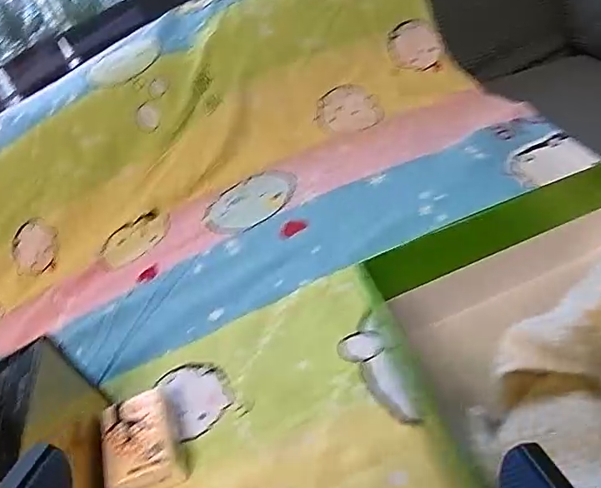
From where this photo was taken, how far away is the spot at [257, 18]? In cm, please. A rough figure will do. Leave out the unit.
60
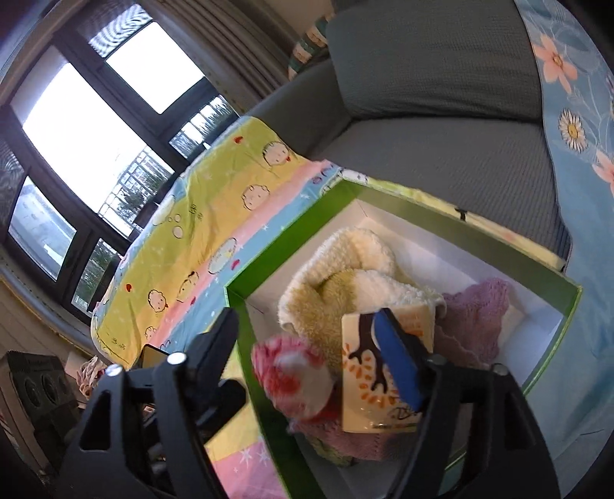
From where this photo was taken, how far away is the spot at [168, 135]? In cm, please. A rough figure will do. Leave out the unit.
99
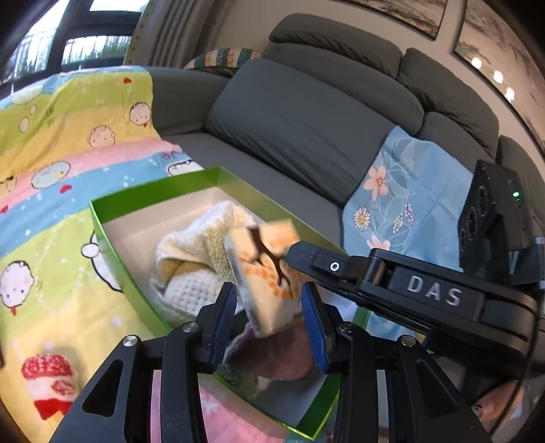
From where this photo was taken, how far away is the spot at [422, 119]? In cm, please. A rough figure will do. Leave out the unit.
54
